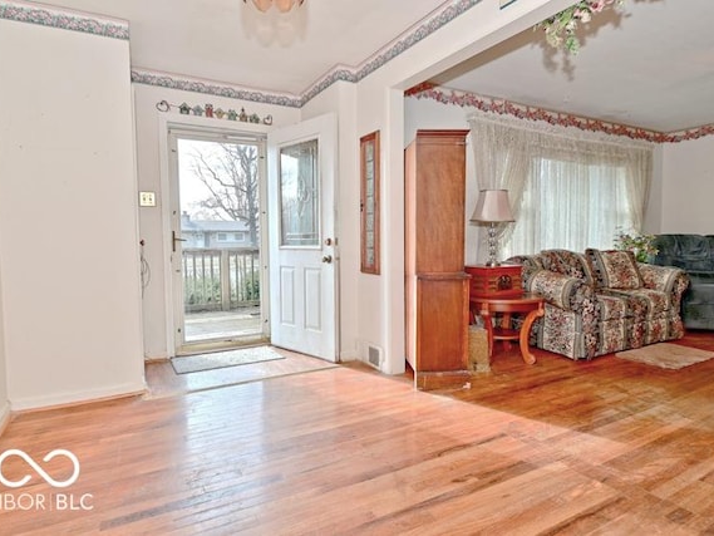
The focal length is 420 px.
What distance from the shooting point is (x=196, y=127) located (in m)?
3.83

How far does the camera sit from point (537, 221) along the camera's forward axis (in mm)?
4804

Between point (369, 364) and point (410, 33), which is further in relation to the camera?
point (369, 364)

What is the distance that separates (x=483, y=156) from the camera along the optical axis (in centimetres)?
441

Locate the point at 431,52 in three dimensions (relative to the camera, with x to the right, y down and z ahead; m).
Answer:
(0.49, -1.42, 2.74)

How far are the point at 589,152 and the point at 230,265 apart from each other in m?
4.96

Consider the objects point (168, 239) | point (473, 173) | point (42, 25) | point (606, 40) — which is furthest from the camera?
point (473, 173)

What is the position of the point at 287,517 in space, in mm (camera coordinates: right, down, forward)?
(-268, 966, 1608)

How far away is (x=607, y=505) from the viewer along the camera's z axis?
66.1 inches

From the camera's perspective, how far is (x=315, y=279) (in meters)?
3.69

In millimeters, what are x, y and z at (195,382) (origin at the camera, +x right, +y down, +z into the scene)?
(-1220, 860, 3123)

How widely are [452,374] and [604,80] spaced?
3130mm

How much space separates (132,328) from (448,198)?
237cm

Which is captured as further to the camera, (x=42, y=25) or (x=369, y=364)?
(x=369, y=364)

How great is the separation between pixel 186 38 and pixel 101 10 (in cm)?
55

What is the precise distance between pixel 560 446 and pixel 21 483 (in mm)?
2551

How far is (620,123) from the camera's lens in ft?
17.8

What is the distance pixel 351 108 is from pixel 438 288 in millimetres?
1741

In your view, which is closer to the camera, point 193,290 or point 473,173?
point 473,173

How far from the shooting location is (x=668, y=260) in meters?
5.60

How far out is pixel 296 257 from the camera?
12.6 feet

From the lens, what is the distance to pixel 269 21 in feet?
9.33

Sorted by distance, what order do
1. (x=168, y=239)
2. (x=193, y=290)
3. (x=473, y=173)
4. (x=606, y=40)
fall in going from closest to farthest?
1. (x=606, y=40)
2. (x=168, y=239)
3. (x=473, y=173)
4. (x=193, y=290)
